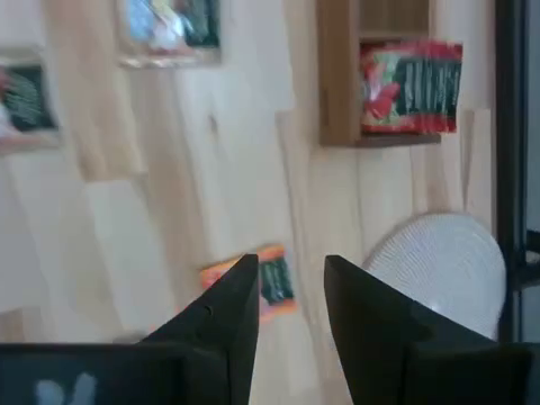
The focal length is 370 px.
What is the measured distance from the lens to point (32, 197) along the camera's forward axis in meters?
0.250

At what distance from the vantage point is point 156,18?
25.7 cm

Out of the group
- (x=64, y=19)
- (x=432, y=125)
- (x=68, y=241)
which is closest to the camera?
(x=64, y=19)

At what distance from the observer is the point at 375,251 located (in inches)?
14.34

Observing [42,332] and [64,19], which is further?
[42,332]

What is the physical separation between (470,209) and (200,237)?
29.4 centimetres

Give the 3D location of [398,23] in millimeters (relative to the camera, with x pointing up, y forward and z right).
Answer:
(154, 316, 110)

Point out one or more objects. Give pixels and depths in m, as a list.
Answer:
- round disc (437,259): 0.385 m
- orange sachet (276,280): 0.328 m

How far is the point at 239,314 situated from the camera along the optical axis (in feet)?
0.224

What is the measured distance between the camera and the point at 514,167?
39.4 centimetres

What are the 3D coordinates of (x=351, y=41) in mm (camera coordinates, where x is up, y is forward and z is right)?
(117, 267, 59)

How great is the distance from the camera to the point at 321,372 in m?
0.367

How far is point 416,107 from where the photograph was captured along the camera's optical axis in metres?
0.286

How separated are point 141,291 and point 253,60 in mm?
206

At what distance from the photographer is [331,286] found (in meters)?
0.099

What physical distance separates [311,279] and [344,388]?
0.134 metres

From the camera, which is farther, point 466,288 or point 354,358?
point 466,288

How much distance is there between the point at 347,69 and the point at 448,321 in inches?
9.51
